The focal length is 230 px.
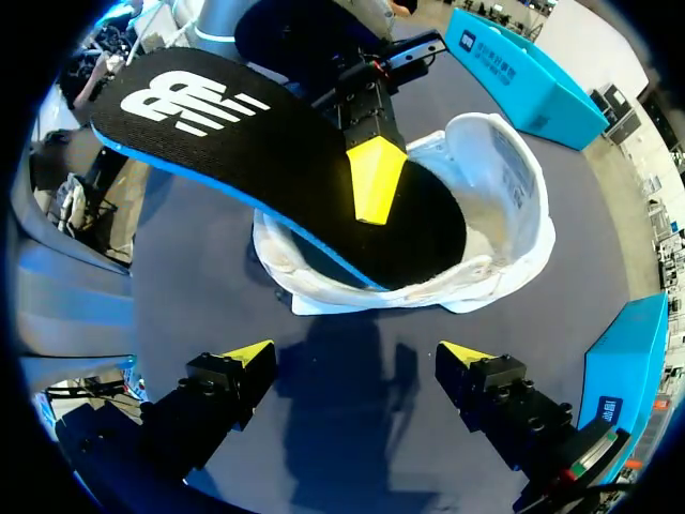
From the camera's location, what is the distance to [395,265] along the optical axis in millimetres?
116

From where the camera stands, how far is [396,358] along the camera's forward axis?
193mm

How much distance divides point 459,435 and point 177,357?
326 millimetres

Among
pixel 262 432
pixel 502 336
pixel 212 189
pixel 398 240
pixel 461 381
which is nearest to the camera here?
pixel 461 381

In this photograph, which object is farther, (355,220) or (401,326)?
(401,326)

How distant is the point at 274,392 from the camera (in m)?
0.179

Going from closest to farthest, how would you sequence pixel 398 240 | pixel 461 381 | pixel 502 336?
1. pixel 461 381
2. pixel 398 240
3. pixel 502 336

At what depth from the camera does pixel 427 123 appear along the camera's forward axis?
0.262 m

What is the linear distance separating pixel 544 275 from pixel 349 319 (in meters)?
0.256

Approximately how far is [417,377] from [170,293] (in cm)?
28.3

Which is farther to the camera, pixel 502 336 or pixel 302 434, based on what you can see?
pixel 502 336

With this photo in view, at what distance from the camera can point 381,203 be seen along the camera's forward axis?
0.099 metres

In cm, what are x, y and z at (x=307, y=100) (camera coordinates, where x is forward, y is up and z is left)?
(11.8, 10.8, 3.3)

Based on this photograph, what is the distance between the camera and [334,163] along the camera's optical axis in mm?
91

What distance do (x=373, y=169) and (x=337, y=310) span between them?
0.442 ft

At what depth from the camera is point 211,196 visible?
22.1 cm

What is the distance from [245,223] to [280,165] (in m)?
0.170

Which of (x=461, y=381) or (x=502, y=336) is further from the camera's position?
(x=502, y=336)

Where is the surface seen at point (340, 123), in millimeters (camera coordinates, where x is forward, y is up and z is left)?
(101, 73, 9)

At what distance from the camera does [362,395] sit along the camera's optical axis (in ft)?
0.602

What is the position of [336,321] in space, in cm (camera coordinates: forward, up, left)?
(19.9, -5.3, 1.9)

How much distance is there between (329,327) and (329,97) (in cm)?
18.2

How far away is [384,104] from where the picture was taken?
0.094 m
